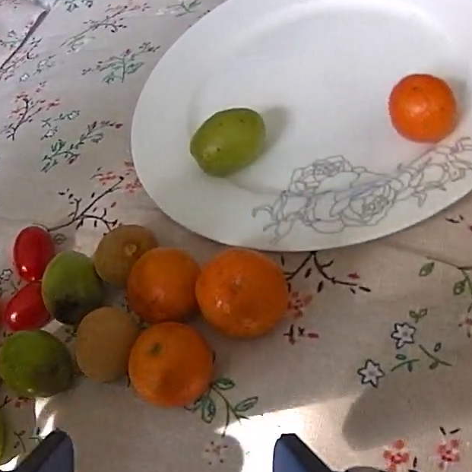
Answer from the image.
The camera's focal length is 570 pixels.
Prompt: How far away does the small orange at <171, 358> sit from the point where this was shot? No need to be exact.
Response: Close to 20 cm.

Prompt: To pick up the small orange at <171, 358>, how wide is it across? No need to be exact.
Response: 3 cm

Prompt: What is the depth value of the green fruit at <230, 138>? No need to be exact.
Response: The camera is 24 cm from the green fruit at <230, 138>.

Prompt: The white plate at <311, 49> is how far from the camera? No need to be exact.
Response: It's 27 cm away.

